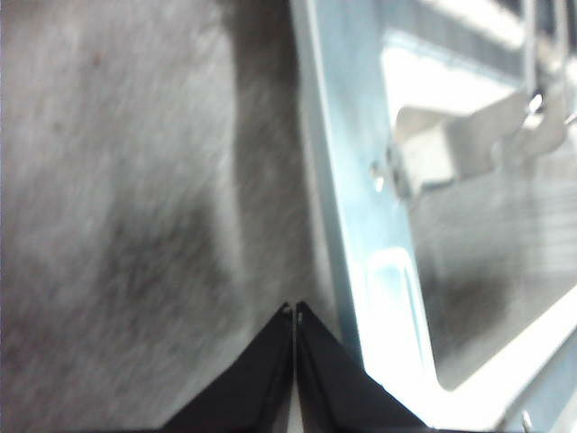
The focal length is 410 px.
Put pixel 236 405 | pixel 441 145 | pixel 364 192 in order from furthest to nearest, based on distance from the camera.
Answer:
1. pixel 441 145
2. pixel 364 192
3. pixel 236 405

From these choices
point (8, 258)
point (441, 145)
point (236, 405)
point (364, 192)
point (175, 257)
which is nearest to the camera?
point (236, 405)

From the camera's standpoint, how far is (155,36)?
120mm

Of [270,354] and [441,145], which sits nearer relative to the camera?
[270,354]

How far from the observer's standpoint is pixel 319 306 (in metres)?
0.148

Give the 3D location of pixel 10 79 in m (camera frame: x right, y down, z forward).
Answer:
(-0.065, -0.031, 0.094)

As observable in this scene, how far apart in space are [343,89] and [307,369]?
0.308ft

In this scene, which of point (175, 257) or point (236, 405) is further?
point (175, 257)

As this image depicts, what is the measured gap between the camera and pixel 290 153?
150mm

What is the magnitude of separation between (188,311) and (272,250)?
0.035m

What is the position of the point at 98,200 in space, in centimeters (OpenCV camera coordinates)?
(-5.0, -0.4, 10.6)

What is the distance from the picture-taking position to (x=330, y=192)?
0.442 ft

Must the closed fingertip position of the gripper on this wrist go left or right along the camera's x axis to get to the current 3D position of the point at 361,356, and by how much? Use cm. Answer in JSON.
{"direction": "right", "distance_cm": 2.1}

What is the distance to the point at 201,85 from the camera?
12.9 cm

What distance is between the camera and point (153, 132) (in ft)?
0.385

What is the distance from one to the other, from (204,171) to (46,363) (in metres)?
0.065

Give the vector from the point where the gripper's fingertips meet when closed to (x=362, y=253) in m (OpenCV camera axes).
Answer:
(0.022, -0.015, 0.001)

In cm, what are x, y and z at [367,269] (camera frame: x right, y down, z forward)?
(2.3, 1.7, 13.3)

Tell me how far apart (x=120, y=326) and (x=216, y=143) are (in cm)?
6.1

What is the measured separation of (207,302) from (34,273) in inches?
1.82

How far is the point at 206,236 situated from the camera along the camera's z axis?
0.413 ft

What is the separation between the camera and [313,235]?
15.1cm

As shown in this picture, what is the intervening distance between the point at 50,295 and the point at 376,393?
7.7cm

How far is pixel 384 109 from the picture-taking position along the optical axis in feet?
0.496

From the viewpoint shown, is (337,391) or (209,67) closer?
(337,391)

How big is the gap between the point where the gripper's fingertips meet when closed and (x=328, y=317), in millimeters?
22

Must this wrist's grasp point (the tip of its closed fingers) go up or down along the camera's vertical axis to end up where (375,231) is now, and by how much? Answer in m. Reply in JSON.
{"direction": "up", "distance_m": 0.022}
